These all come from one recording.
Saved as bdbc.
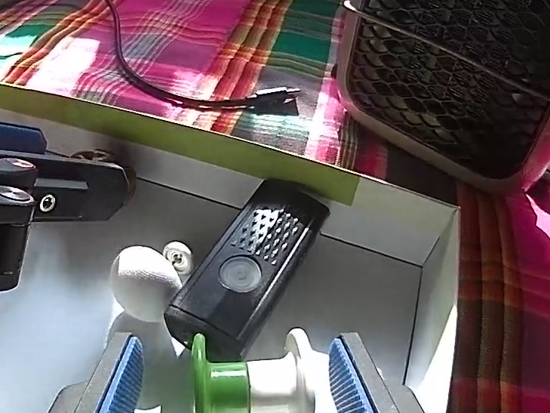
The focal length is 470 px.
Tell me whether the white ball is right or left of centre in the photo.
left

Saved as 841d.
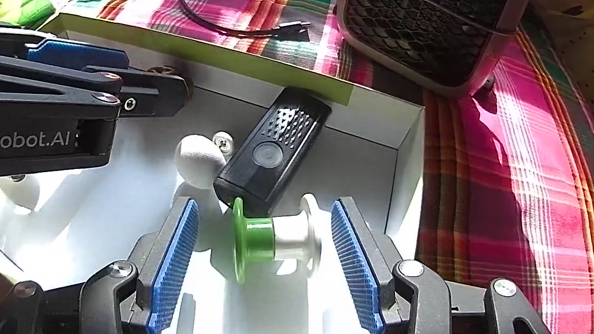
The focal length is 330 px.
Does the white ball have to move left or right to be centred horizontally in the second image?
right

